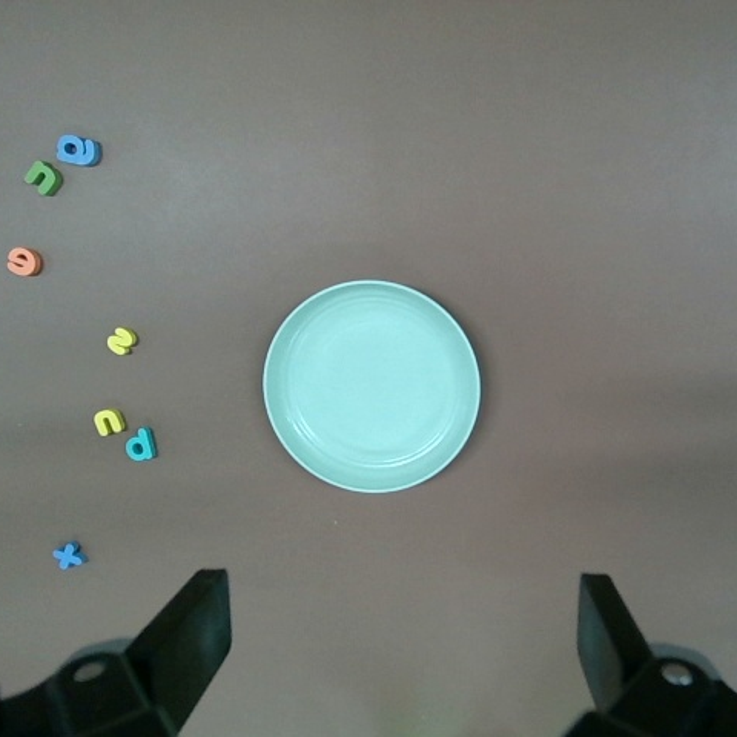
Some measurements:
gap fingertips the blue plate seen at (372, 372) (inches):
15.9
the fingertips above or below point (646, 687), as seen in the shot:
above
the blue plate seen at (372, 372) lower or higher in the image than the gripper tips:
higher
